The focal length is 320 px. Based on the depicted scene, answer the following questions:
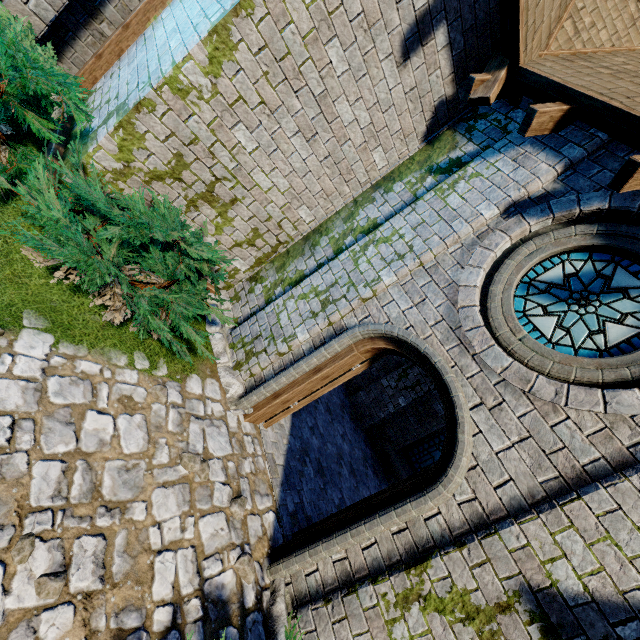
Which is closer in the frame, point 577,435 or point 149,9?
point 577,435

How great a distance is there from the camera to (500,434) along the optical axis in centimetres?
319

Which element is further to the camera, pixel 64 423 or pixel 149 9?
pixel 149 9

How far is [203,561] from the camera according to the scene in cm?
317

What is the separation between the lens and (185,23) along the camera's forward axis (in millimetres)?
4000

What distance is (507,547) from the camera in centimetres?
276

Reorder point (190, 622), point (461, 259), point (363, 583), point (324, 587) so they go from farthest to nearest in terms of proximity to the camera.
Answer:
point (461, 259) → point (324, 587) → point (363, 583) → point (190, 622)

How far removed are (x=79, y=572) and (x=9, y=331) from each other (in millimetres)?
2239

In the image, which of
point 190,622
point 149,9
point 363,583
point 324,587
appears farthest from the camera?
point 149,9

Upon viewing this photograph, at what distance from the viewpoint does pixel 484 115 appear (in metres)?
4.98

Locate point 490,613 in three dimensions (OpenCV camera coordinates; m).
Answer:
(1.41, 2.43, 2.65)

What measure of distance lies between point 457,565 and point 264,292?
4589 mm

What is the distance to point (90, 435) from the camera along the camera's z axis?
10.1 ft

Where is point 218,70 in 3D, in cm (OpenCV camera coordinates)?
(-118, -289, 371)

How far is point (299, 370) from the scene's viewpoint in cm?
454

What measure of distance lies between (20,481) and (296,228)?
4.78 metres

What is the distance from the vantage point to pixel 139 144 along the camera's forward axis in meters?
3.99

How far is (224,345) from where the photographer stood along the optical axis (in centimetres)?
540

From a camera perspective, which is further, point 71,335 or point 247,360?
point 247,360

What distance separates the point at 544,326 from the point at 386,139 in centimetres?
360

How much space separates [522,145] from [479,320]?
2.51 meters

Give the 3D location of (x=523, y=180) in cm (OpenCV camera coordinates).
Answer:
(255, -175, 401)

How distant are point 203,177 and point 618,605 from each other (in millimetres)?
6054
